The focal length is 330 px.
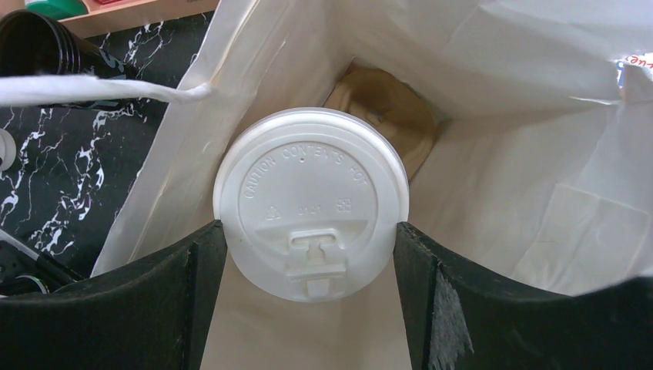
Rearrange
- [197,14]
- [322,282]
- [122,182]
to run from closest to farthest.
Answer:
[322,282]
[197,14]
[122,182]

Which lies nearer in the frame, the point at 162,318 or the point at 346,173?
the point at 162,318

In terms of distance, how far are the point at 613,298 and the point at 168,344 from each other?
0.320ft

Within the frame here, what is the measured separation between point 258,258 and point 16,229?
52.2 centimetres

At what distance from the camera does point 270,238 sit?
0.14 meters

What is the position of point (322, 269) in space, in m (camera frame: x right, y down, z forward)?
(-0.002, 0.035, 0.147)

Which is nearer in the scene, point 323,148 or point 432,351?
point 432,351

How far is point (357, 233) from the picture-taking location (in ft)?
0.47

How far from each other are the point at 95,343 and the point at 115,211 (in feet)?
1.44

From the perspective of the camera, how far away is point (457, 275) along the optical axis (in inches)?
3.30

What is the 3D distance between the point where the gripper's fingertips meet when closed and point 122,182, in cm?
37.9

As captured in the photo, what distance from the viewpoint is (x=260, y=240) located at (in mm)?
141

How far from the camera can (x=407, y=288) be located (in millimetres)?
123

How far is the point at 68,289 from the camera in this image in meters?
0.07

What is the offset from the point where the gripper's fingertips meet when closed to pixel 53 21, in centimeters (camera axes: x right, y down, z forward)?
(-25.1, -17.6, 16.3)

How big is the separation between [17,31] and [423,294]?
1.473 feet

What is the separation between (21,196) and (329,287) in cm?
53.0

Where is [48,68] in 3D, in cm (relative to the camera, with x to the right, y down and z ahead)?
(-31.0, -13.4, 36.8)

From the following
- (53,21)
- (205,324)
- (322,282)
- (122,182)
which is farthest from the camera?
(122,182)

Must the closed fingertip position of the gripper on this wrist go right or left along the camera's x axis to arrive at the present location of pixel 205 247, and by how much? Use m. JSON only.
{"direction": "left", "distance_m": 0.035}

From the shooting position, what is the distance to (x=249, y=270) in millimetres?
146

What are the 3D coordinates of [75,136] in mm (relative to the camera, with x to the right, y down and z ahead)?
(-334, -69, 439)

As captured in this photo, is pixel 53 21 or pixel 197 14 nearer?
pixel 53 21

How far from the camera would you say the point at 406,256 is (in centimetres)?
12.4

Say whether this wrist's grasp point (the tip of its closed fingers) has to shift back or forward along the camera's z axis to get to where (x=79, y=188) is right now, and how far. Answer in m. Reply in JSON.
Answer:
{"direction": "forward", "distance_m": 0.293}

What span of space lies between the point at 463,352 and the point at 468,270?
0.02m

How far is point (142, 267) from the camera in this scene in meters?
0.09
